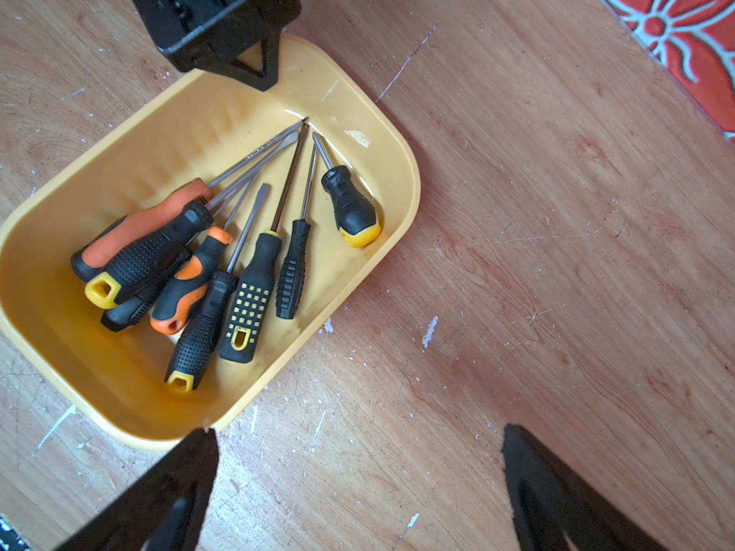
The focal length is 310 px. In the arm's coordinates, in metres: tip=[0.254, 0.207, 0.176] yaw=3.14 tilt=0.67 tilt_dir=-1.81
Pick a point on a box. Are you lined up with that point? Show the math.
Box: at (20, 238)
Where the gripper would land, going straight down: (323, 375)
Offset right in the picture ≈ -0.186 m
Offset up in the picture ≈ 0.082 m
Picture right, in the arm's axes = (cos(yaw), sin(yaw)) = (cos(3.14), sin(3.14)) = (-1.000, 0.002)
Picture up, in the arm's axes = (-sin(yaw), cos(yaw)) = (-0.002, -1.000)
Move = offset right × picture right + offset up × picture up = -0.186 × (-1.000, 0.002) + 0.082 × (-0.002, -1.000) = (0.186, -0.082) m
Goal = tip + move = (0.254, 0.207) + (0.186, -0.082) = (0.440, 0.125) m
Length of the move = √(0.186² + (-0.082)²) = 0.203 m
Lined up (within 0.02 m)? 0.203 ≥ 0.02, so no
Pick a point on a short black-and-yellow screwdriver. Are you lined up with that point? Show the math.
Short black-and-yellow screwdriver: at (350, 204)
Where the gripper would land, going straight down: (323, 375)
Offset right in the picture ≈ 0.017 m
Offset up in the picture ≈ 0.128 m
Picture right, in the arm's axes = (cos(yaw), sin(yaw)) = (cos(3.14), sin(3.14)) = (-1.000, 0.002)
Picture up, in the arm's axes = (-sin(yaw), cos(yaw)) = (-0.002, -1.000)
Move = offset right × picture right + offset up × picture up = 0.017 × (-1.000, 0.002) + 0.128 × (-0.002, -1.000) = (-0.017, -0.128) m
Goal = tip + move = (0.254, 0.207) + (-0.017, -0.128) = (0.237, 0.079) m
Length of the move = √((-0.017)² + (-0.128)²) = 0.129 m
Lined up (within 0.02 m)? 0.129 ≥ 0.02, so no
